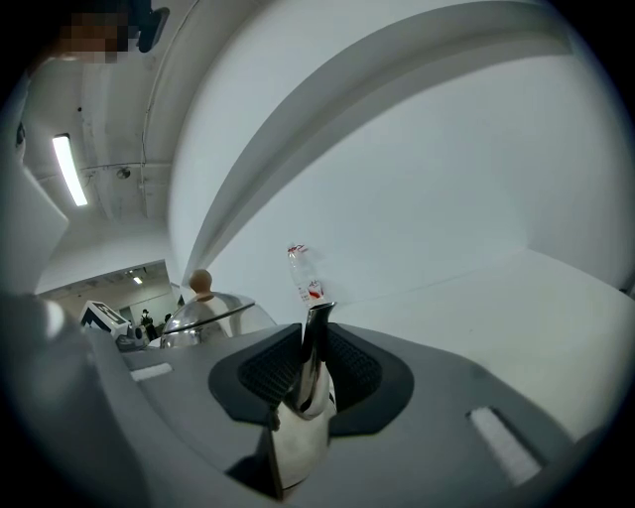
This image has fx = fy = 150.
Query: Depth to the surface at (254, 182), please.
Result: 28.0 inches
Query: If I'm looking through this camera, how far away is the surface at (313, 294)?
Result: 21.5 inches
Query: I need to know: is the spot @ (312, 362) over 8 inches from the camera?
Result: no
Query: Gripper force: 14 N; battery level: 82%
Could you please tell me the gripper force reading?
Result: It is 14 N.
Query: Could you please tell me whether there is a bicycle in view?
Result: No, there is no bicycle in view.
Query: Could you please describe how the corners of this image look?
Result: The corners are dark, with a rounded vignette typical of a wide-angle lens.
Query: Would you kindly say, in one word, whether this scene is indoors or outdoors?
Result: Indoors
